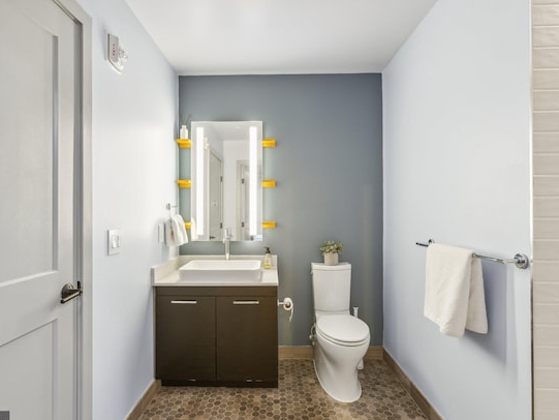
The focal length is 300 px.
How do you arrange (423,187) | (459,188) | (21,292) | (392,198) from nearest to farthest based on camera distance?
1. (21,292)
2. (459,188)
3. (423,187)
4. (392,198)

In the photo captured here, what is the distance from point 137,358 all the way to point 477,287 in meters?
1.91

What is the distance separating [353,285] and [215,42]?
7.24 feet

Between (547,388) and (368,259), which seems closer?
(547,388)

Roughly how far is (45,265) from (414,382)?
2.24 metres

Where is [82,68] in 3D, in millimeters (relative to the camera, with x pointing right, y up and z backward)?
(-845, 602, -1275)

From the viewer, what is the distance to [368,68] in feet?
8.62

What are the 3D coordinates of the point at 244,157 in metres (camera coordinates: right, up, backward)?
(-0.31, 0.46, -2.66)

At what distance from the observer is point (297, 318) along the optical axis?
8.68ft

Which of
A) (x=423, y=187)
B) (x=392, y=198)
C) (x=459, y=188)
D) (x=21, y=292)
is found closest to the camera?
(x=21, y=292)

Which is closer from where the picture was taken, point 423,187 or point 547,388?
point 547,388

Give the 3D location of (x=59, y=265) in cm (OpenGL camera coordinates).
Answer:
(-86, -22, -115)

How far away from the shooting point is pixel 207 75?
8.65 ft

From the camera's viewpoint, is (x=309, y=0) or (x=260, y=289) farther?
(x=260, y=289)

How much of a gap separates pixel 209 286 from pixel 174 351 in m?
0.52

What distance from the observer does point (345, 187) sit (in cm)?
269

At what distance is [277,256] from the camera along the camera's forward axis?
2654 millimetres

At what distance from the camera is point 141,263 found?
6.18ft

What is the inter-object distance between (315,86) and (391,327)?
2.13 meters

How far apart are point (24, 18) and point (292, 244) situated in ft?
7.06

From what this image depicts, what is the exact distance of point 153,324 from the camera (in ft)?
6.85

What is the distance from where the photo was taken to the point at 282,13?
1.85 metres

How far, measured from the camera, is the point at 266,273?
7.90ft
